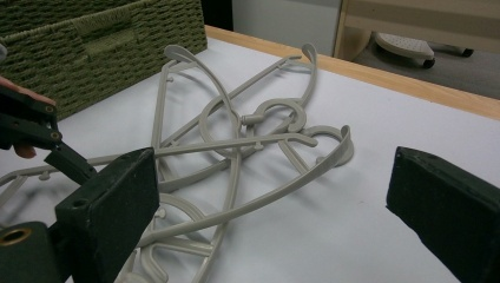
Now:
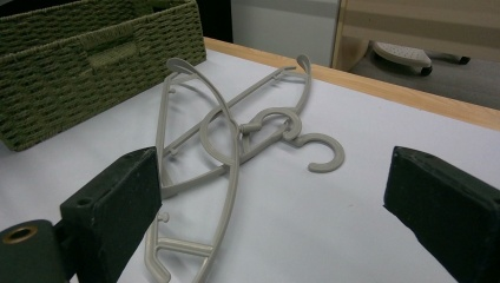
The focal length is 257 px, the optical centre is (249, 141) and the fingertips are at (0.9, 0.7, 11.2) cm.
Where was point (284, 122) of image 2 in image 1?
[290, 113]
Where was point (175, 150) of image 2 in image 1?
[176, 142]
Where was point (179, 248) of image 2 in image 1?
[178, 247]
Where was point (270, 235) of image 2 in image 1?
[275, 233]
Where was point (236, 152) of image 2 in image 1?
[237, 146]
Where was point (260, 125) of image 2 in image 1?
[262, 117]
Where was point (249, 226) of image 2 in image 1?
[252, 225]
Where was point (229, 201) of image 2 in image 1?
[230, 197]
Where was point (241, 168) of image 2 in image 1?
[243, 162]
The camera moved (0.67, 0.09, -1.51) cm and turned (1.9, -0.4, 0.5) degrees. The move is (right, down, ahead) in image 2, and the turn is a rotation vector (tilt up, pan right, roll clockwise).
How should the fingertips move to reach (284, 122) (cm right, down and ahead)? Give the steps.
In image 1: (290, 113)
Lens distortion: small
Without the rotation = (290, 113) rotated by (-1.9, 0.4, -0.5) degrees = (292, 121)
Shift in x = 292 - 284 = 8 px, too small to triangulate
Estimated depth ≈ 36.0 cm
Right of the camera = (x - centre x) * depth / focal length = (284 - 249) * 36.0 / 257 = 4.9 cm
Down from the camera = (y - centre y) * depth / focal length = (122 - 141) * 36.0 / 257 = -2.7 cm
Offset = (right, down, depth) - fingertips = (4.9, -2.7, 36.0) - (0.9, 0.7, 11.2) = (4.0, -3.4, 24.8) cm
Is that point where the fingertips would close? no
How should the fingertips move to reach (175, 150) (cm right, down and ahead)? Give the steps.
In image 1: (176, 142)
Lens distortion: small
Without the rotation = (176, 142) rotated by (-1.9, 0.4, -0.5) degrees = (178, 151)
Shift in x = 178 - 175 = 3 px, too small to triangulate
Estimated depth ≈ 32.5 cm
Right of the camera = (x - centre x) * depth / focal length = (175 - 249) * 32.5 / 257 = -9.4 cm
Down from the camera = (y - centre y) * depth / focal length = (150 - 141) * 32.5 / 257 = 1.1 cm
Offset = (right, down, depth) - fingertips = (-9.4, 1.1, 32.5) - (0.9, 0.7, 11.2) = (-10.3, 0.4, 21.3) cm
Is that point where the fingertips would close? no
